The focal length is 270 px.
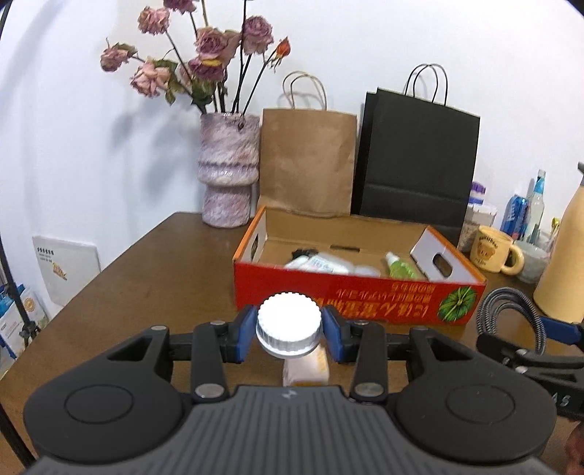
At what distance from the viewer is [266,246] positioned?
0.505 m

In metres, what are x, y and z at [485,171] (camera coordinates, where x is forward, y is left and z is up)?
(0.594, -0.538, 0.201)

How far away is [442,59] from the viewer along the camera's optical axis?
0.485m

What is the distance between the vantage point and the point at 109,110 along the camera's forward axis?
22.57 inches

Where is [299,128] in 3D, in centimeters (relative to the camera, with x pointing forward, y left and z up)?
(54.2, -1.9, 24.4)

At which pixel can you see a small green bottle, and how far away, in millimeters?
(399,268), 411 millimeters

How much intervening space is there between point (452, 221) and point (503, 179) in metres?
0.295

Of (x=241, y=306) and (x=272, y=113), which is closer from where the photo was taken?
(x=241, y=306)

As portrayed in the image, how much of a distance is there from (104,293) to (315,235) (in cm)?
38.1

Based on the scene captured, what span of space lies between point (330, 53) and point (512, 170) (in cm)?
60.8

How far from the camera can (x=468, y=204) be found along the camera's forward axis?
1.723 ft

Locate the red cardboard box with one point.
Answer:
(350, 292)

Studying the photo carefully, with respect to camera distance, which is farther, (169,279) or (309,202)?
(309,202)

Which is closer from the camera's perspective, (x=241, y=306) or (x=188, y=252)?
(x=241, y=306)

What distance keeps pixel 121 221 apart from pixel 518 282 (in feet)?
3.487

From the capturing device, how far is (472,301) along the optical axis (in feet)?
0.988

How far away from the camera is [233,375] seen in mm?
235

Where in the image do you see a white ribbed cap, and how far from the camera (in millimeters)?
[288, 323], 128 millimeters

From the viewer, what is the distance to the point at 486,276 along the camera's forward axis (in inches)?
18.42

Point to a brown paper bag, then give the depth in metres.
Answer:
(308, 161), 0.556 metres

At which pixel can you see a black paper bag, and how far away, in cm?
(415, 164), 50.1 cm

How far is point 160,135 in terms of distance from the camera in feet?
1.992

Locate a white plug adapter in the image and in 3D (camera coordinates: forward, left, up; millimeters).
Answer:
(306, 368), at (204, -13, -101)
